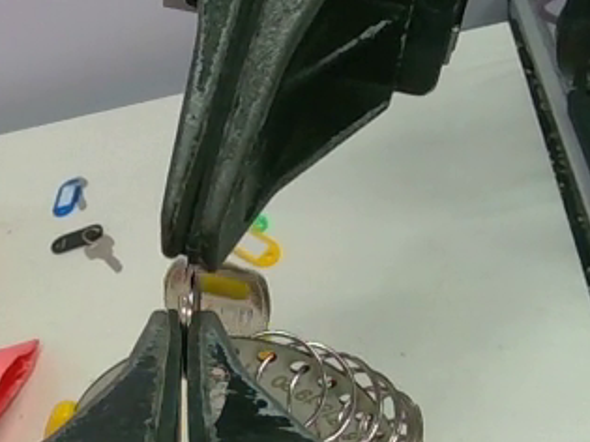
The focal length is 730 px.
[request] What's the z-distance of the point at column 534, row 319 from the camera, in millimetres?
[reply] Close to 436 mm.
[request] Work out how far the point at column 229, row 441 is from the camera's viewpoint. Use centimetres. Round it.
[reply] Approximately 8 cm.
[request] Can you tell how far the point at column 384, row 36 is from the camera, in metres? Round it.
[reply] Roughly 0.18 m.
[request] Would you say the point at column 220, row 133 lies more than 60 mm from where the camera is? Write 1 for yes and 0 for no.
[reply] 1
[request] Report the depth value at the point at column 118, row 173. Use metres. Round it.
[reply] Maybe 0.67 m.
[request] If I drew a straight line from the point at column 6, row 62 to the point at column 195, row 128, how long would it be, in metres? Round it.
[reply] Somewhere around 0.76 m.
